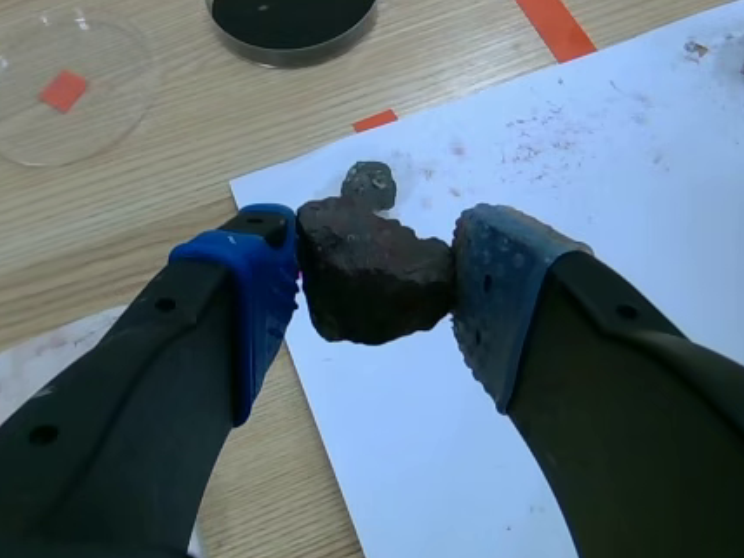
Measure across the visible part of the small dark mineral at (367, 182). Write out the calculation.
True span ≈ 2.2 cm
Opposite edges: (348, 174), (396, 195)
Span in pixels = √((396 - 348)² + (195 - 174)²) = 52 px
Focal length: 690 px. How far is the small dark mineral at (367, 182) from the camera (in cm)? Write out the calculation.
Distance = focal length × true span / span in pixels = 690 × 2.2 / 52 = 29.2 cm
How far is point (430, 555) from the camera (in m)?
0.23
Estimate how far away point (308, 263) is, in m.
0.14
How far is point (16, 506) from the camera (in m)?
0.07
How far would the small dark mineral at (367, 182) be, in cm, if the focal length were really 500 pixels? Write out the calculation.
Distance = focal length × true span / span in pixels = 500 × 2.2 / 52 = 21.2 cm
